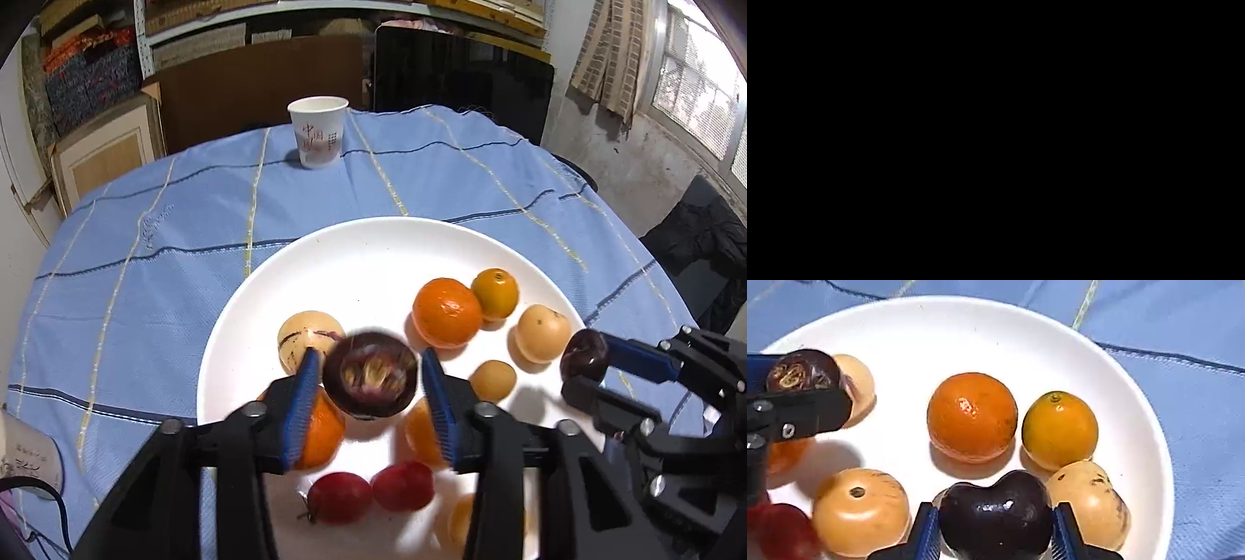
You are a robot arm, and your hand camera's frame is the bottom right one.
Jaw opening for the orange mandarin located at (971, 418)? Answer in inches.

roughly 1.8 inches

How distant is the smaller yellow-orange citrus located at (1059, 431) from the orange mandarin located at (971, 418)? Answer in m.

roughly 0.041 metres

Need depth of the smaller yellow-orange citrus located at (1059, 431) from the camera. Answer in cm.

roughly 19.5 centimetres

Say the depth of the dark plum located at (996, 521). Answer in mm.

roughly 113 millimetres

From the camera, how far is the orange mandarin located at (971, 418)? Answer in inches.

roughly 7.9 inches

